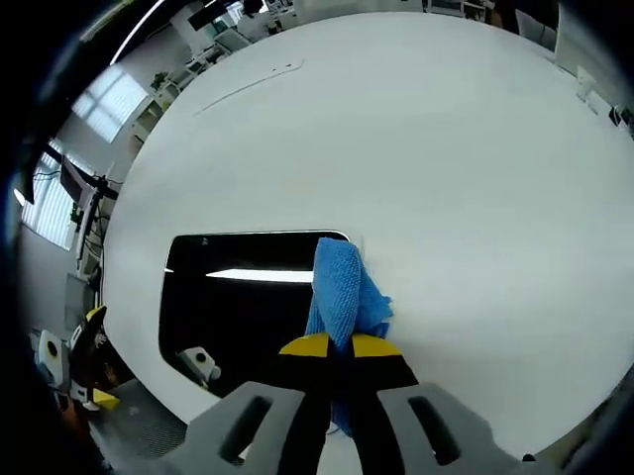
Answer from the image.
Query: Which one is more distant from the lens: the blue cleaning cloth at pixel x=343, y=293 or the spot at x=162, y=239?
Result: Of the two, the blue cleaning cloth at pixel x=343, y=293 and the spot at x=162, y=239, the farther is the spot at x=162, y=239.
Query: From the camera, how far is the spot at x=497, y=223 in metres? No need to be exact.
Result: The spot at x=497, y=223 is at a depth of 0.12 m.
Query: distance from the blue cleaning cloth at pixel x=343, y=293 to the spot at x=376, y=215 in metres? No need to be exact.
Result: The real-world distance between the blue cleaning cloth at pixel x=343, y=293 and the spot at x=376, y=215 is approximately 0.07 m.
